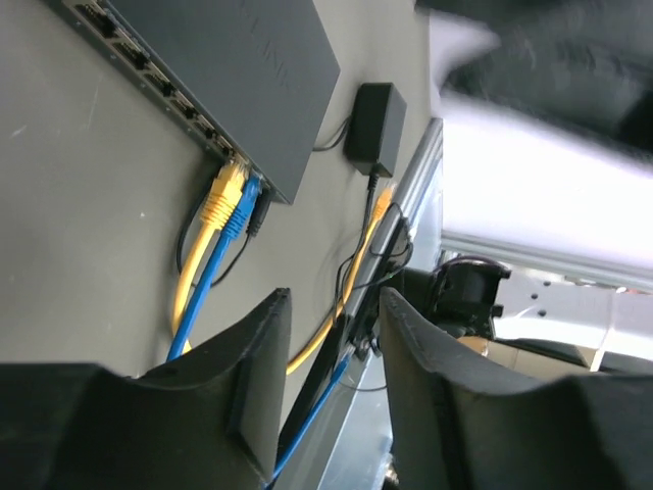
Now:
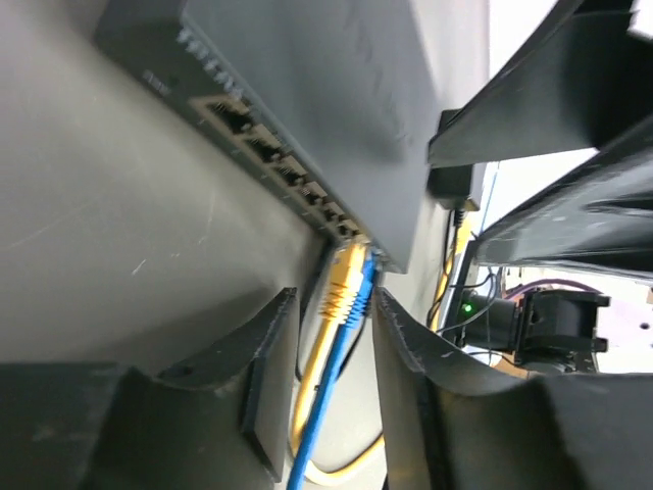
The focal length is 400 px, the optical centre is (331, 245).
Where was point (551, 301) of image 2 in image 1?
[462, 272]
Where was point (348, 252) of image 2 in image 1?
[230, 171]
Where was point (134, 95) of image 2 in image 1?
out of view
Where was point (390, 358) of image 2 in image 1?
on the gripper
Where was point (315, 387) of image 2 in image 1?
[192, 284]
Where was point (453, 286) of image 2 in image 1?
[379, 255]
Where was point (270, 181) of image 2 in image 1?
[150, 91]
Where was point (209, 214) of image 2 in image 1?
[90, 107]
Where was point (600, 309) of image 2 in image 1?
[501, 280]
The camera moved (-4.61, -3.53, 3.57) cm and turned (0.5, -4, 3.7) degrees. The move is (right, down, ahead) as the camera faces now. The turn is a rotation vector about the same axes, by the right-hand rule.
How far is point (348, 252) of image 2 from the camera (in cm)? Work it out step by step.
In image 1: (230, 171)
Lens distortion: small
Without the rotation = (230, 171) rotated by (-0.5, 4, -3.7) degrees = (255, 181)
Disparity in x = 255 - 348 = -93 px
Pixels from centre = 255 - 331 = -76 px
Depth = (focal length · move right - pixels from centre · move ahead) / disparity = (400 · (-4.61) - (-76) · 3.57) / (-93) = (-1844 - (-271.32)) / (-93) = -1572.68 / (-93) = 16.9 cm
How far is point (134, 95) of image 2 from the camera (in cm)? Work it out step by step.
In image 1: out of view, so can't triangulate
Depth by eye ≈ 9.0 cm
